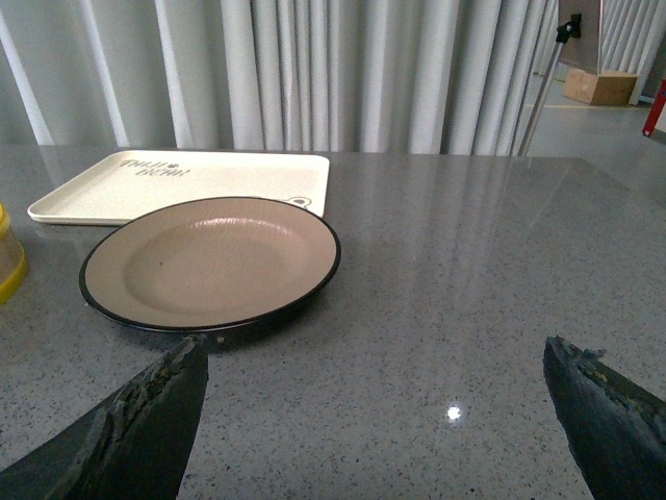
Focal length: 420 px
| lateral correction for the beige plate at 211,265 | Left |
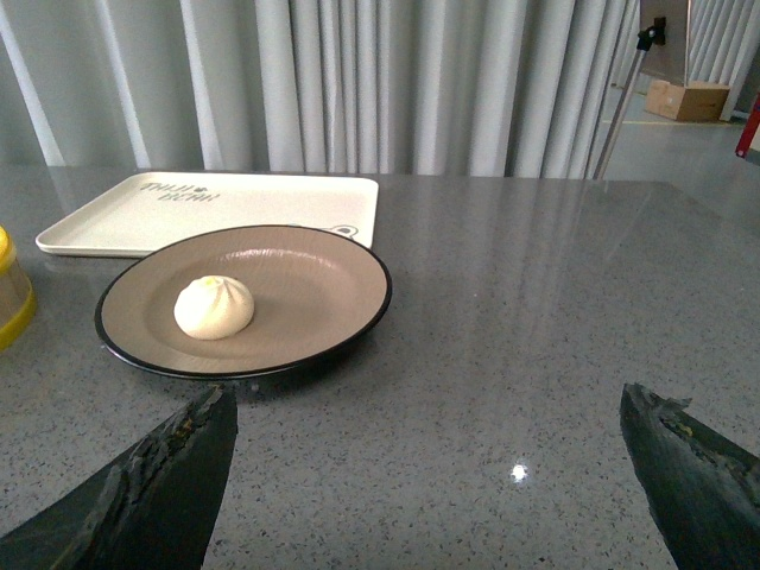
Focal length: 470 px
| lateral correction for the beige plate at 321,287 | Left |
